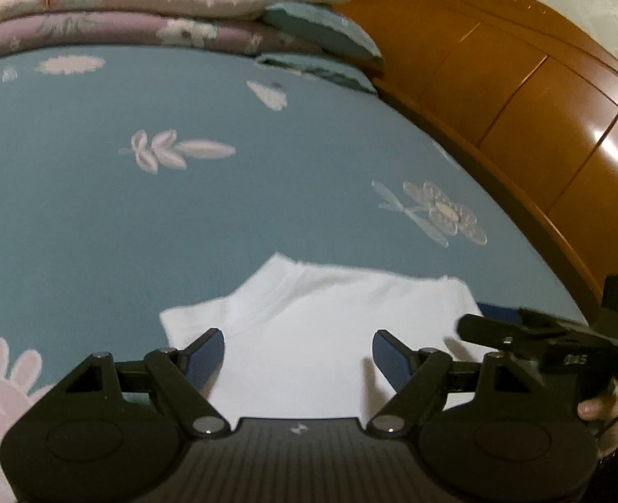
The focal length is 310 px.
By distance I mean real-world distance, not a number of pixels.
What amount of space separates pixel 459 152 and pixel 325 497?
842 mm

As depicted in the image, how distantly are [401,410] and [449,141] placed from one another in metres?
0.834

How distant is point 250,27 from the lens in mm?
686

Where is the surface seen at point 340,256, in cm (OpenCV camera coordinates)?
(2.7, 0.4, 26.2)

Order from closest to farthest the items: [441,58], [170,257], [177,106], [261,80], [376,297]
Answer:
[170,257]
[376,297]
[177,106]
[261,80]
[441,58]

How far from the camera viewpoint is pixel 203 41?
0.634 meters

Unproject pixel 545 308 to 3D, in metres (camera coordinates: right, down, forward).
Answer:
(0.395, 0.090, 0.388)

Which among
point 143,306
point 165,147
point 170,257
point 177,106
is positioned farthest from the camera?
point 177,106

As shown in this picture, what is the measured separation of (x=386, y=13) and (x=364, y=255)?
3.763 ft

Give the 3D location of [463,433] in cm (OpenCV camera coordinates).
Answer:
(3.5, 4.0, 5.2)

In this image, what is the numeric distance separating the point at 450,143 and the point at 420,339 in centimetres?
71.1

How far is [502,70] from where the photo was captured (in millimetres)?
602

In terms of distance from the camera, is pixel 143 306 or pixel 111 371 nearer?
pixel 111 371

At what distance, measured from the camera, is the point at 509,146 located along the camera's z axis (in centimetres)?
61.4

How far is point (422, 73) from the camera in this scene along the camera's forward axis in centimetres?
79.9

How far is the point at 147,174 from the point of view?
9.27 inches

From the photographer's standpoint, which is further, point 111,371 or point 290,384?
point 290,384

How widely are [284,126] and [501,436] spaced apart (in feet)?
1.433

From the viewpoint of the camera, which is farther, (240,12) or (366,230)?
(240,12)

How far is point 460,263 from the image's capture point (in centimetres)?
34.8

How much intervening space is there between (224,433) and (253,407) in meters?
0.092

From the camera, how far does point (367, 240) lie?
0.296 m

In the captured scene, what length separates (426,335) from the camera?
0.208 m
